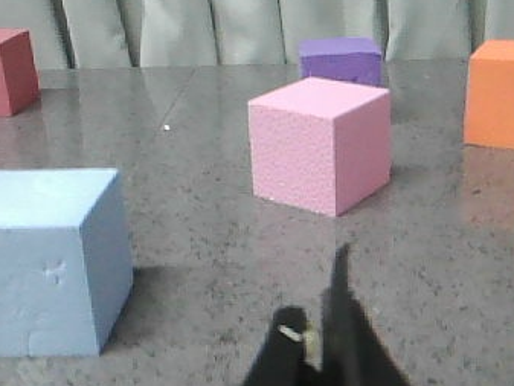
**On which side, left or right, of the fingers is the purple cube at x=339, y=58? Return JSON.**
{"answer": "right"}

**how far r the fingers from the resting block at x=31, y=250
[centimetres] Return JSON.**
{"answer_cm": 21.0}

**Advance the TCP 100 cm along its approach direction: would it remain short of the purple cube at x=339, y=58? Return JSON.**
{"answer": false}

